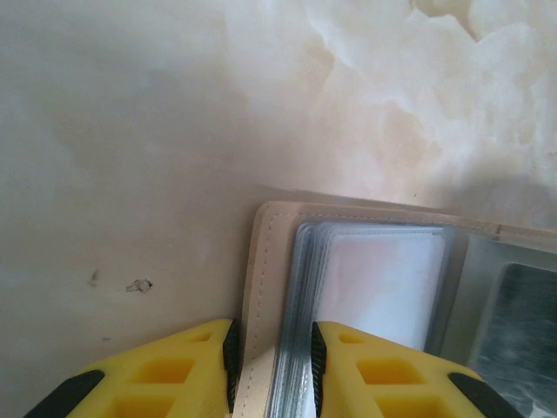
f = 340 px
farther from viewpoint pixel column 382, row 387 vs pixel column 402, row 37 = pixel column 402, row 37
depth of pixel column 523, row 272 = 11.2 cm
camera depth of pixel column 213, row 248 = 8.7 cm
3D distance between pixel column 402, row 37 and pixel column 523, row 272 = 8.5 cm
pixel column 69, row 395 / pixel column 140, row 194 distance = 4.0 cm
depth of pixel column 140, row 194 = 7.5 cm
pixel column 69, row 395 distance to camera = 5.6 cm
